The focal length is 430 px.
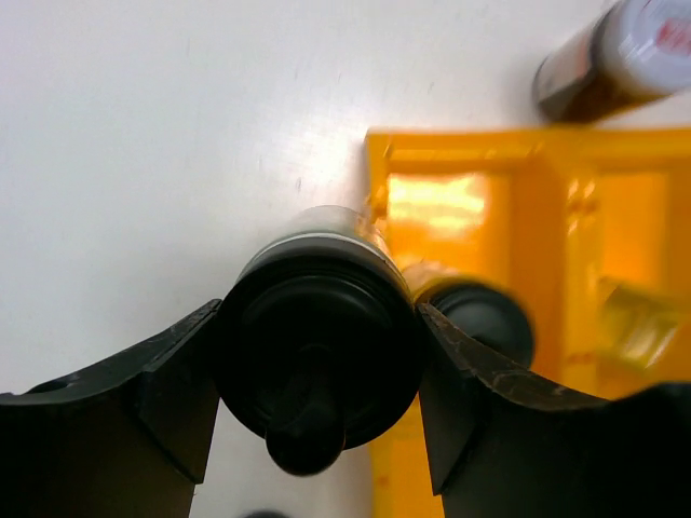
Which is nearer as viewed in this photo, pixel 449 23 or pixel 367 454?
pixel 449 23

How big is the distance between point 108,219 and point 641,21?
35.2cm

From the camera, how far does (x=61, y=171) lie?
1.012 feet

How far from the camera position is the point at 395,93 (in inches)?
12.14

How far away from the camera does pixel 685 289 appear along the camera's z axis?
0.301 meters

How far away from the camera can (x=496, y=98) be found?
1.016 ft

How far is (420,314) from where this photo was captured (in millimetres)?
132

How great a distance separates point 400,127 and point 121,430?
28.2 cm

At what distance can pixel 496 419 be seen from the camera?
0.071 metres

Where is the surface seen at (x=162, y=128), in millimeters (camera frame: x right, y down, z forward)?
(-128, -98, 307)

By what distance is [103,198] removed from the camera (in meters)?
0.310

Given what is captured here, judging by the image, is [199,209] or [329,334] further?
[199,209]

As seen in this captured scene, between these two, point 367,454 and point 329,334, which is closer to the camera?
point 329,334

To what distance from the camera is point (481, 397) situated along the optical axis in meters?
0.078

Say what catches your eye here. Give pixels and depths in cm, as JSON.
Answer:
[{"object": "black-lidded jar", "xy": [315, 345], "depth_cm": 11.9}]

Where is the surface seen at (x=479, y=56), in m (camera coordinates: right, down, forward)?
(0.104, -0.151, 0.307)

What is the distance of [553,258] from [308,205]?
0.168 meters

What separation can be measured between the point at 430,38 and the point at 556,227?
165 mm
